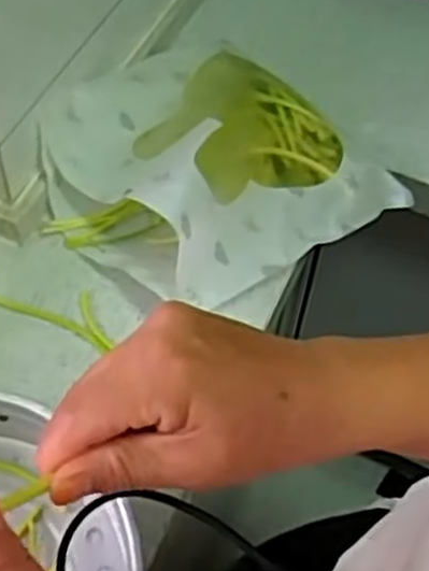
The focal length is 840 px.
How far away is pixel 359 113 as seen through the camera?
2.788 ft

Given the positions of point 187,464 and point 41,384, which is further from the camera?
point 41,384

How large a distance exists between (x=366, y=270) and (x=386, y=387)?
0.666 meters

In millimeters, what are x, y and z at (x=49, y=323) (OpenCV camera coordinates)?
(-140, 30, 723)

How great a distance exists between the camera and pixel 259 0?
3.053 feet

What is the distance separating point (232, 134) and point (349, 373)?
46.1 centimetres

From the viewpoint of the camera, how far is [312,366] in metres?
0.345

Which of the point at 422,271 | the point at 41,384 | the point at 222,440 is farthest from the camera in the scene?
the point at 422,271

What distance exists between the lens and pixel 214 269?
0.687 metres

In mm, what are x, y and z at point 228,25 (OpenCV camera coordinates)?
(15, -282, 884)

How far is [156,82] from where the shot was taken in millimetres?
815

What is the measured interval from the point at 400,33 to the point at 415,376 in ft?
2.268

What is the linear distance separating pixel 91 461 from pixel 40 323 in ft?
1.342

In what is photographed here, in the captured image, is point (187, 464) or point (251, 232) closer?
point (187, 464)

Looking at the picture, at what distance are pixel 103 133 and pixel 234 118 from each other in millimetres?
123

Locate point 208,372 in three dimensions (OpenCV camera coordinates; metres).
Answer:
(-0.002, 0.032, 0.320)

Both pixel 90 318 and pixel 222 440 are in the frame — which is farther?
pixel 90 318

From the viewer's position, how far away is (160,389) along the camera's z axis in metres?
0.315

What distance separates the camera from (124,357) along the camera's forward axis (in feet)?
1.072

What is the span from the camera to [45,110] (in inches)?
29.82

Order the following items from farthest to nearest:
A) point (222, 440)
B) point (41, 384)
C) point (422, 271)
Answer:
point (422, 271), point (41, 384), point (222, 440)

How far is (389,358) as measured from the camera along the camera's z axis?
367 mm

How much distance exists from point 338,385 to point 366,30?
70.1cm
